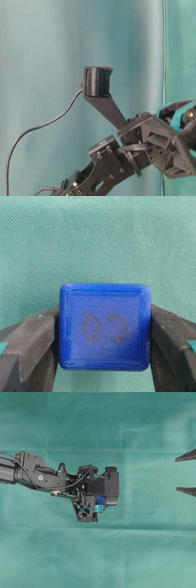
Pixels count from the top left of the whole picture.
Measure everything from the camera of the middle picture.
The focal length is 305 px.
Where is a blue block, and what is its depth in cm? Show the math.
Location: (104, 326)
Opposite edges: (59, 326), (149, 328)
Apparent span = √((149 - 59)² + (328 - 326)²) = 90 px
True span ≈ 3.9 cm
Depth = focal length · true span / apparent span = 305 · 3.9 / 90 = 13.2 cm
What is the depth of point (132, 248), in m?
0.184
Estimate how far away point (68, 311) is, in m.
0.131
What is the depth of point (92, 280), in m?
0.184
